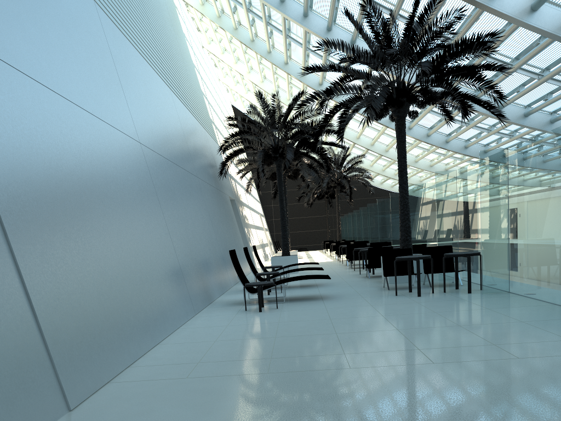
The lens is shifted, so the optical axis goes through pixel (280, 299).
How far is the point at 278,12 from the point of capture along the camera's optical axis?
17010 mm

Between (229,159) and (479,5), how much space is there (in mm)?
9169

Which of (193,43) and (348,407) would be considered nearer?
(348,407)

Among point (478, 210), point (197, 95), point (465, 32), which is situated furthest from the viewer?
point (197, 95)

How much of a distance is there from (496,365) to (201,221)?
30.0 feet

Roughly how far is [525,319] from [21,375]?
598 cm

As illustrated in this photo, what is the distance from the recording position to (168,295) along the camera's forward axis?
7.68 metres

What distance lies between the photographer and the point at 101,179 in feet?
20.5

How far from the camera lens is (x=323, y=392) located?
4076 millimetres

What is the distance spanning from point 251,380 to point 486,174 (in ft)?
21.7

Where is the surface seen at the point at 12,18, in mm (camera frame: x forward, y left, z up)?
(5078, 2845, 2980)

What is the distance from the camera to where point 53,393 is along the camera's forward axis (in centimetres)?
391

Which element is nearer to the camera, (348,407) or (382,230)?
(348,407)

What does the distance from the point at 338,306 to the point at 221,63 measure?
2826 cm

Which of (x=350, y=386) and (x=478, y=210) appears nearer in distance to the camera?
(x=350, y=386)

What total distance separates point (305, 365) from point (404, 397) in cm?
135

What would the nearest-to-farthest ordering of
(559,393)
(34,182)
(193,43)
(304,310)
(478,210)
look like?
(559,393)
(34,182)
(304,310)
(478,210)
(193,43)

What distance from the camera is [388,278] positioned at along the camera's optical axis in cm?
1199

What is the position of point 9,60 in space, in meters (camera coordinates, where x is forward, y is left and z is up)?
(4.75, 2.69, 2.37)

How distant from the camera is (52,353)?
4.01 metres

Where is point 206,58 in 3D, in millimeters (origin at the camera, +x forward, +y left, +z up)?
(28755, 4469, 14471)

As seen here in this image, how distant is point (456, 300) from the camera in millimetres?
8510

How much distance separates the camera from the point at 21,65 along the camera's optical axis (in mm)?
4957
